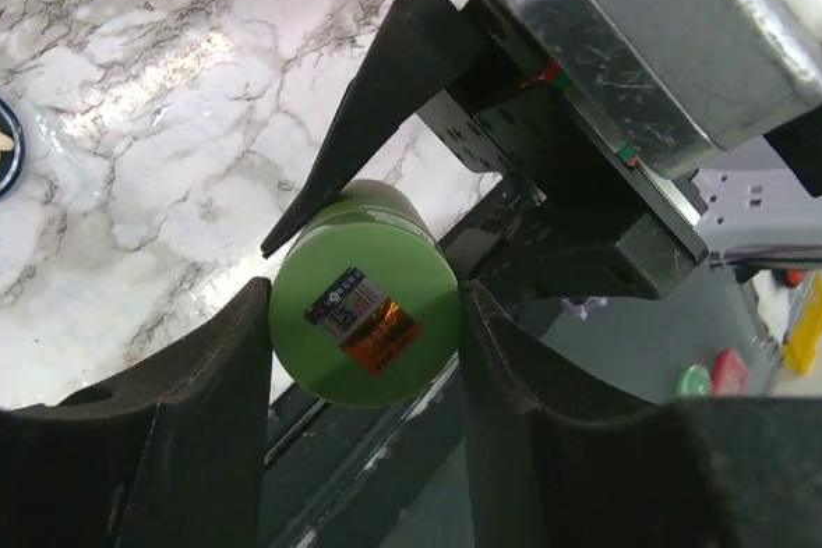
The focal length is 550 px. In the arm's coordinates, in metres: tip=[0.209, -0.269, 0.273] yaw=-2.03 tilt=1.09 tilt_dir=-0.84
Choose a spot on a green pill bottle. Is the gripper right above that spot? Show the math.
Green pill bottle: pixel (364, 303)
Where the gripper would land: (371, 288)
Gap right in the picture ≈ -0.009 m
Gap up in the picture ≈ -0.003 m
Picture right, in the arm's axes = (cos(yaw), sin(yaw)) = (cos(-2.03), sin(-2.03)) = (-0.443, -0.896)
Picture up, in the arm's axes = (-sin(yaw), cos(yaw)) = (0.896, -0.443)
Move = gap right * picture right + gap up * picture up = -0.009 * (-0.443, -0.896) + (-0.003) * (0.896, -0.443) = (0.001, 0.009) m
New position = tip + move = (0.209, -0.269) + (0.001, 0.009) = (0.210, -0.260) m
Distance to move = sqrt(0.001^2 + 0.009^2) = 0.009 m
Lined up (within 0.02 m)? 0.009 < 0.02, so yes
